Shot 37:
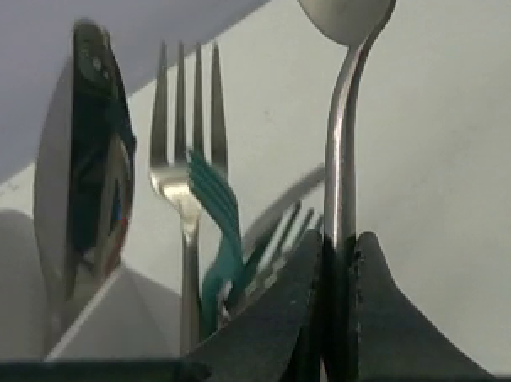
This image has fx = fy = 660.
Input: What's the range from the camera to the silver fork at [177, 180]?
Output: 0.237 metres.
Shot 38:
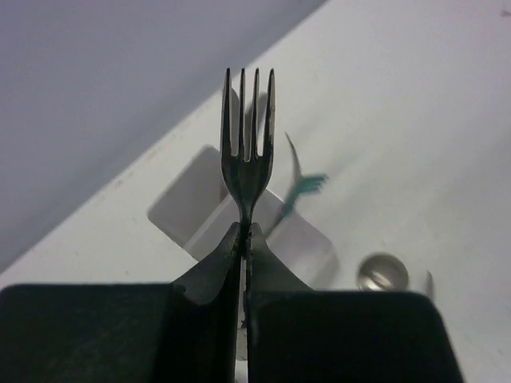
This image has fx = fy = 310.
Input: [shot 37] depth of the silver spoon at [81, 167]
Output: 0.242 metres.
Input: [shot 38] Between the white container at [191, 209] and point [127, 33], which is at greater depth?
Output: Point [127, 33].
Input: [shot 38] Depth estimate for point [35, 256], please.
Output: 0.501 metres.
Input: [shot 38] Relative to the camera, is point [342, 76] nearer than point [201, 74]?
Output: Yes.
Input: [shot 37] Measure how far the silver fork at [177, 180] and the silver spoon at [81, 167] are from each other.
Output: 0.034 metres.
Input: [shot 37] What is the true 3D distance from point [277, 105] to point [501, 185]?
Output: 0.186 metres.
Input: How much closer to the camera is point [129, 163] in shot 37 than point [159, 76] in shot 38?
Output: 0.256 metres.
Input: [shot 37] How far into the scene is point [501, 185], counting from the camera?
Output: 0.389 metres.
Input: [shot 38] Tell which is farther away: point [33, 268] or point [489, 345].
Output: Point [33, 268].
